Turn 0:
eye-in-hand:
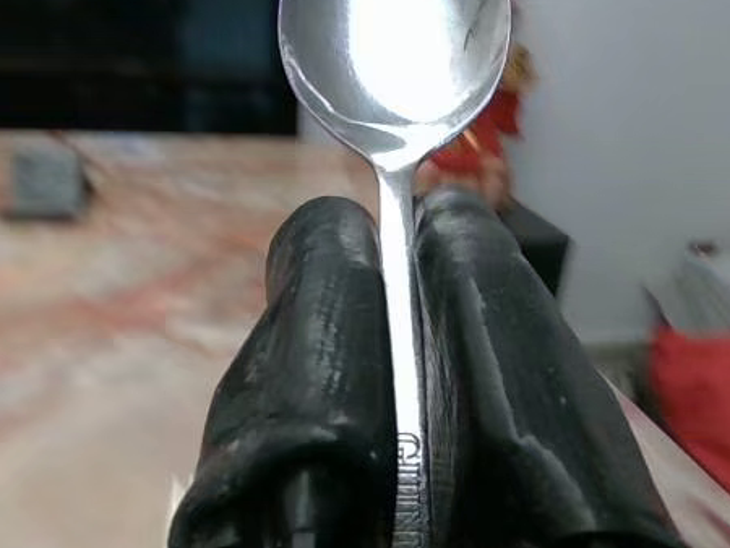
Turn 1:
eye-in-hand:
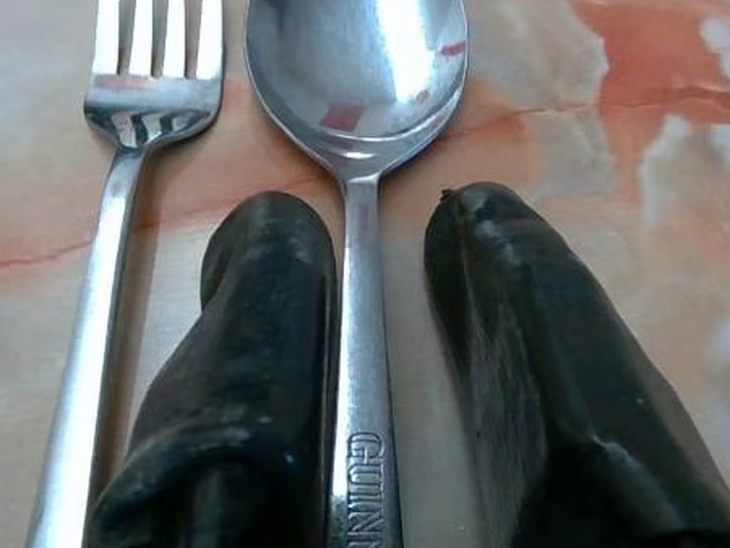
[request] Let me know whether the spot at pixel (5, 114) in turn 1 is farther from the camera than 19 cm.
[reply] no
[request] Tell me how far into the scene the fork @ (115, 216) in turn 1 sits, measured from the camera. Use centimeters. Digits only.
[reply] 10.0
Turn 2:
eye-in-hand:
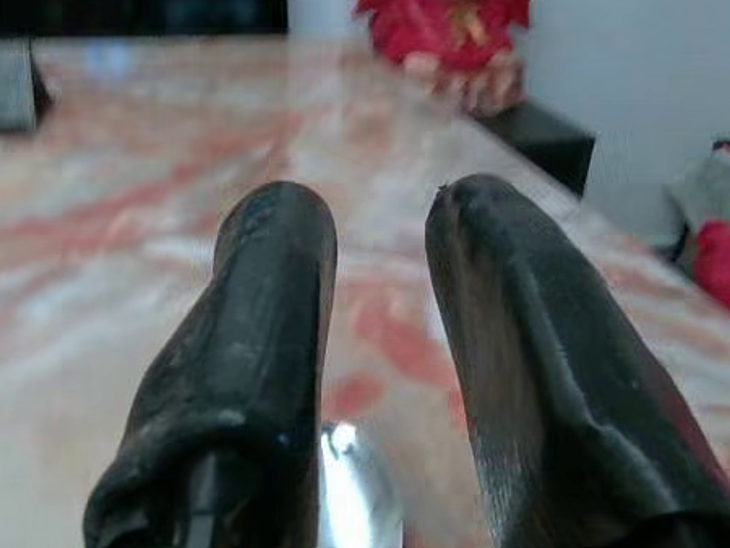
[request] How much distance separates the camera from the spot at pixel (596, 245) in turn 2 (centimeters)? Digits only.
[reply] 36.8
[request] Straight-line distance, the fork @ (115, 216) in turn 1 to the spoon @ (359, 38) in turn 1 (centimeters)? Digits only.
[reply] 6.3
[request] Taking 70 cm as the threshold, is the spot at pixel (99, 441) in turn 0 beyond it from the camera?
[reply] no
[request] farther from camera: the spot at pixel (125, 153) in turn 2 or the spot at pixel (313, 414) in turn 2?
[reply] spot at pixel (125, 153) in turn 2
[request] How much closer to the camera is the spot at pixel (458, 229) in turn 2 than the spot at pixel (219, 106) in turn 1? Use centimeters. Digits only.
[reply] 3.1
